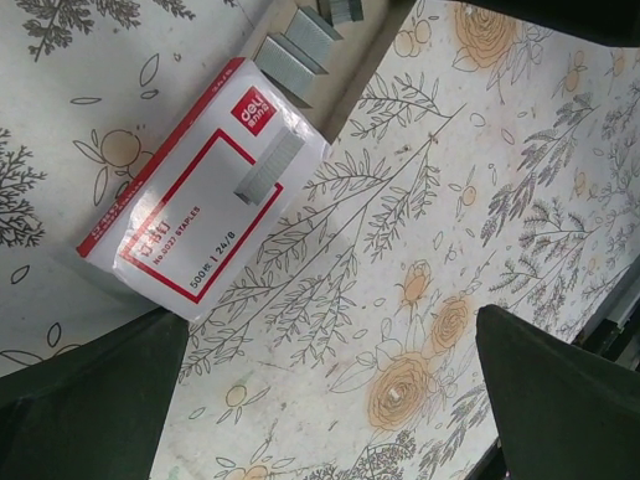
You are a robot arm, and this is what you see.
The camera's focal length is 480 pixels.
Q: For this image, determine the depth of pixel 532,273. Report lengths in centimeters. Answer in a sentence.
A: The range from the camera to pixel 532,273 is 27.0 centimeters.
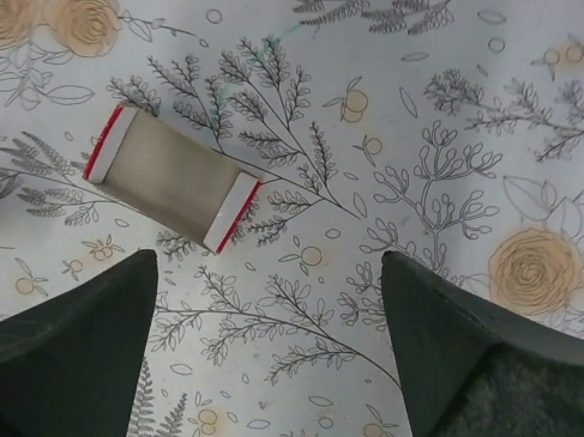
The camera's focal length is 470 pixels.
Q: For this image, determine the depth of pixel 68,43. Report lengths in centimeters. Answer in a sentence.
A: The range from the camera to pixel 68,43 is 19.4 centimeters.
